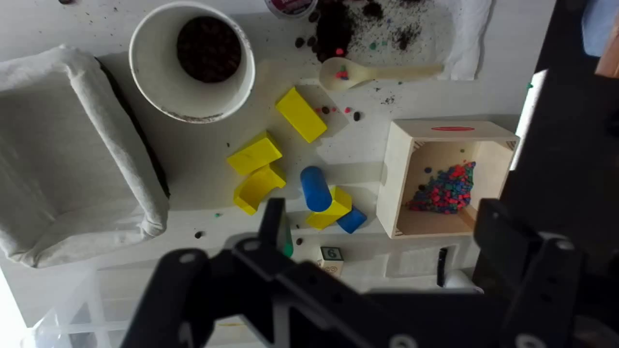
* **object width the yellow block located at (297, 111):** 0.03 m
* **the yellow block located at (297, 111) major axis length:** 0.06 m
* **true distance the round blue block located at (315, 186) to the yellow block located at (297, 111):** 0.08 m
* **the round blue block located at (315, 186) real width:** 0.03 m
